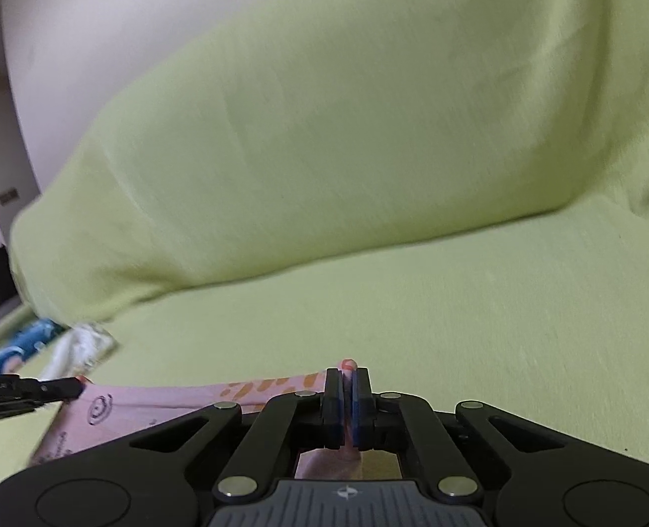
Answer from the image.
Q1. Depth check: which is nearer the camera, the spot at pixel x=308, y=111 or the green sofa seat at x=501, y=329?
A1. the green sofa seat at x=501, y=329

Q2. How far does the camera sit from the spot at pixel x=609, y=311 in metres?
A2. 0.218 m.

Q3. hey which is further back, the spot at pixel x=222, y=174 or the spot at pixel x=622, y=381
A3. I think the spot at pixel x=222, y=174.

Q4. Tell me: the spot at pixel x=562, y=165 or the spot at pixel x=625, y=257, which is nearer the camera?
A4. The spot at pixel x=625, y=257 is closest.

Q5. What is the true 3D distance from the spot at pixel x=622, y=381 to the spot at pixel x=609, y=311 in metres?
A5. Around 0.080 m.

